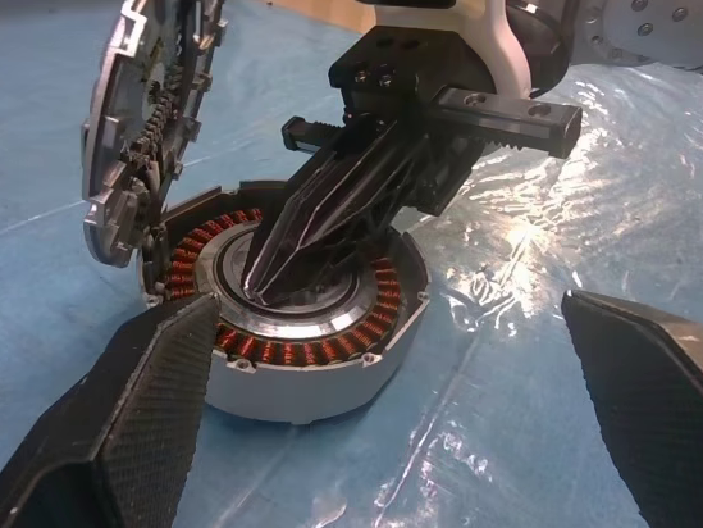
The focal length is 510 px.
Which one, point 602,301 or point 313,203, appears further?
point 313,203

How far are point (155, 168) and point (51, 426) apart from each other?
9.7 cm

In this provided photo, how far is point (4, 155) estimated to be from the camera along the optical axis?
23.9cm

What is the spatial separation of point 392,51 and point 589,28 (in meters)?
0.101

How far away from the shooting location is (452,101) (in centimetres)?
15.2

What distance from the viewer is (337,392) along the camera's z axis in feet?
0.460

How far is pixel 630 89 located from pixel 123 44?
601 millimetres

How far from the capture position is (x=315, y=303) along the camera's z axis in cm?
15.5

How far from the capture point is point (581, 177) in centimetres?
34.1

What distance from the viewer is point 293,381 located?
131mm

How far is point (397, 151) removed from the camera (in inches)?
6.23

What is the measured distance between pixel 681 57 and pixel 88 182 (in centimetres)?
22.2

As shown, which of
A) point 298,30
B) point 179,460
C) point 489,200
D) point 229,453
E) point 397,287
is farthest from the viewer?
point 298,30

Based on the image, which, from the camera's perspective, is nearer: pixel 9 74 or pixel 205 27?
pixel 205 27

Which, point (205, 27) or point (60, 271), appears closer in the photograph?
point (205, 27)

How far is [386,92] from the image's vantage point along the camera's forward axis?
157 millimetres

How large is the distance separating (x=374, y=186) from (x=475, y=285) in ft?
0.306

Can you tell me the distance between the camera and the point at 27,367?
0.148m

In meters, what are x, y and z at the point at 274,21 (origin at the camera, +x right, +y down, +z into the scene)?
(-0.080, -0.252, 0.518)

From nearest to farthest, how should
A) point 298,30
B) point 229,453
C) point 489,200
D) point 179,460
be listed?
point 179,460 < point 229,453 < point 489,200 < point 298,30

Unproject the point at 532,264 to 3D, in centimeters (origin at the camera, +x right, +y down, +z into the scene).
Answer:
(8.7, 0.0, 24.6)

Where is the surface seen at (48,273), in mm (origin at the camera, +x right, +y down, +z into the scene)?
(-111, 4, 180)

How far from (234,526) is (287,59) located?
38.6 cm
